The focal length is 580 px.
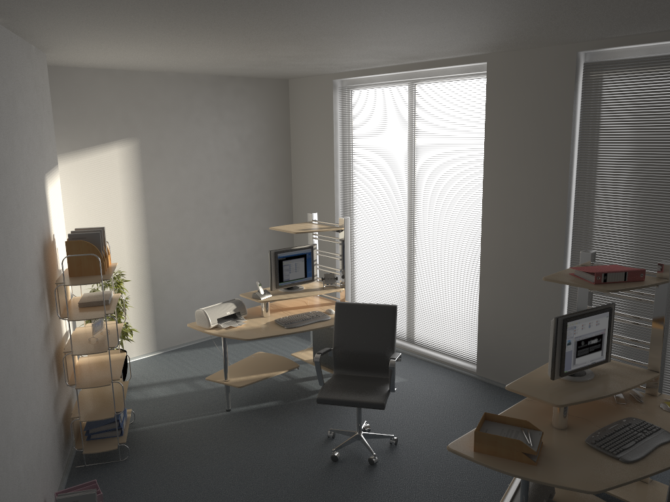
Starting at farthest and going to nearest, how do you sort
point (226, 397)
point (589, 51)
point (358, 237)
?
point (358, 237) → point (226, 397) → point (589, 51)

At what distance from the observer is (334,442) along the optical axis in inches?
177

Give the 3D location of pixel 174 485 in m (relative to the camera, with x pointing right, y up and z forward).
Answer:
(-1.10, -1.61, 3.97)

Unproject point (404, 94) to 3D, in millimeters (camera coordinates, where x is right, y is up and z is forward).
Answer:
(720, 1620, 5998)

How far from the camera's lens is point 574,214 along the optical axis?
4730 millimetres

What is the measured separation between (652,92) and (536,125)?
877mm

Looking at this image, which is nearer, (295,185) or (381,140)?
(381,140)

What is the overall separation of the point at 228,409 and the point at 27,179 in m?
2.48

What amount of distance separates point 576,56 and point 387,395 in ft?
9.65

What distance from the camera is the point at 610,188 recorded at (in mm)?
4480

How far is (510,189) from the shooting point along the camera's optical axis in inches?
199

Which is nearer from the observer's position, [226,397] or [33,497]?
[33,497]

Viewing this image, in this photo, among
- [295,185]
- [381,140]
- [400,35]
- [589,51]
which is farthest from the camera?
[295,185]

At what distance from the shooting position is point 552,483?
2705 mm

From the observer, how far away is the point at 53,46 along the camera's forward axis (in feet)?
13.6

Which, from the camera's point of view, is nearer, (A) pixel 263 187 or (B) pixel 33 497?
(B) pixel 33 497

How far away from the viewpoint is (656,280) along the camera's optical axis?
11.1 feet

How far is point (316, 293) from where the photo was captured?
5393 millimetres

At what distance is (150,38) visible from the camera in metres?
3.88

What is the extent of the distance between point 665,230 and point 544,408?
1785mm

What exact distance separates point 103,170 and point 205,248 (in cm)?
142

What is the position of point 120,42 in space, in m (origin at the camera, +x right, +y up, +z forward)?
(-1.48, 1.45, 4.02)

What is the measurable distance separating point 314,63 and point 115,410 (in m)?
3.49
